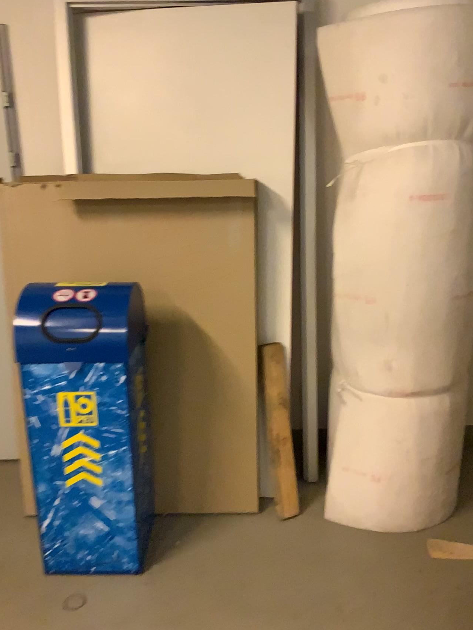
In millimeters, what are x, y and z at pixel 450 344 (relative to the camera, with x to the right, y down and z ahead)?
(822, 114, 2284)

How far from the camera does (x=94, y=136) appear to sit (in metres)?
2.51

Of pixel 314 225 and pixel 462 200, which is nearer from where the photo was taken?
pixel 462 200

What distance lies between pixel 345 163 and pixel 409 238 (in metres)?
0.36

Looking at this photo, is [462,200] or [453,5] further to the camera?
[462,200]

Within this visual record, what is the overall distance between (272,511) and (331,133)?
5.57 feet

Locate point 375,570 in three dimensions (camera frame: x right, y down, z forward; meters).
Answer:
(0.52, 0.95, 2.22)

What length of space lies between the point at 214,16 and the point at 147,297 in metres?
1.15

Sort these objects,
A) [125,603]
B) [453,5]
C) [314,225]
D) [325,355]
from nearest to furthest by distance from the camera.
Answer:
[453,5]
[125,603]
[314,225]
[325,355]

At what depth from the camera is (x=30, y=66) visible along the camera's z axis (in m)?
2.51

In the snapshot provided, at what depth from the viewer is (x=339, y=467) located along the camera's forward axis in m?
2.48

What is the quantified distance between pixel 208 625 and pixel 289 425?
1137mm

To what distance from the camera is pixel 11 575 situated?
7.27 feet

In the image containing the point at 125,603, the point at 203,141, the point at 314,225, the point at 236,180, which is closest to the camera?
the point at 125,603

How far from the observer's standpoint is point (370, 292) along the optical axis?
2207 mm

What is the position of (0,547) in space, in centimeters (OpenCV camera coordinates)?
(-94, 93, 236)

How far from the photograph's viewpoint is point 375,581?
2162 millimetres

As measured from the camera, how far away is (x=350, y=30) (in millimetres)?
2004

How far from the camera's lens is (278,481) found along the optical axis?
2.54 meters

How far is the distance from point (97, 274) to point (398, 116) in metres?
1.27

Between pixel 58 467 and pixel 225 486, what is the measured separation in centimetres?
77

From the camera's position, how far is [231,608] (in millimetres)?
2046

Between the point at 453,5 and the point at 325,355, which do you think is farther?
the point at 325,355
